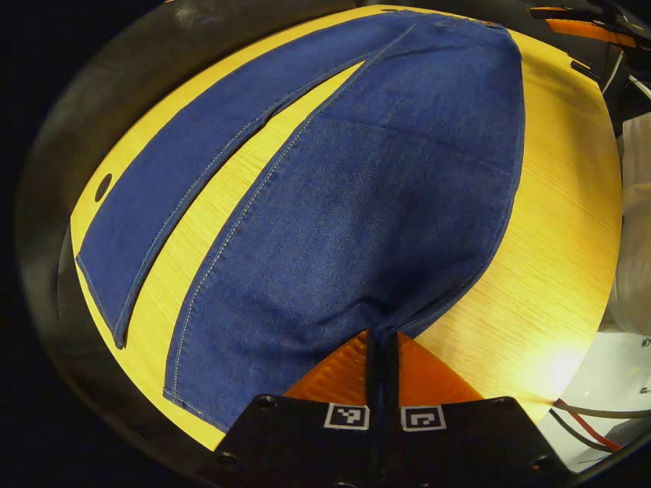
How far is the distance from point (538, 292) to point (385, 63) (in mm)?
256

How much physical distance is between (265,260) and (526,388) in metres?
0.185

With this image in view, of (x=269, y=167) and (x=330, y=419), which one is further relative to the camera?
(x=269, y=167)

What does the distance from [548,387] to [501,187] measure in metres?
0.155

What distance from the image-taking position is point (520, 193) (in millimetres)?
118

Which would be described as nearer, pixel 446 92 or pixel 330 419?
pixel 330 419

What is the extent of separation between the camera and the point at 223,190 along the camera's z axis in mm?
180

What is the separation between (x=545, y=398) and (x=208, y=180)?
309mm

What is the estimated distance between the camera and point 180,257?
176mm

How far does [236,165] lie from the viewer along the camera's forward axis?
0.607ft

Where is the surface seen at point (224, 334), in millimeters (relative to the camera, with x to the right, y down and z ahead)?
(-69, 64, 143)

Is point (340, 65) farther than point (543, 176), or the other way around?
point (340, 65)

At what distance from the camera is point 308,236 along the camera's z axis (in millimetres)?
146

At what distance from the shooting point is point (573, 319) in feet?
0.287

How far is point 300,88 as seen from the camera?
0.633 feet

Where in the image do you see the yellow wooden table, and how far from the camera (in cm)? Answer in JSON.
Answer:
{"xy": [544, 219], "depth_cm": 11.0}

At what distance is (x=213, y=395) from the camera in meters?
0.133

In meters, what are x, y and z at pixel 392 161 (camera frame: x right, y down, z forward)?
(0.040, -0.060, 0.145)
